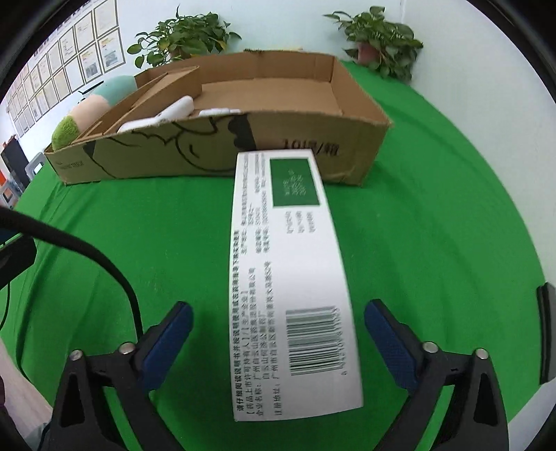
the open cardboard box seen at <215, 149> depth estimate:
0.172 metres
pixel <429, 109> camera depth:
0.426 metres
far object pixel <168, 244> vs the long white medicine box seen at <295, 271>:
pixel <168, 244>
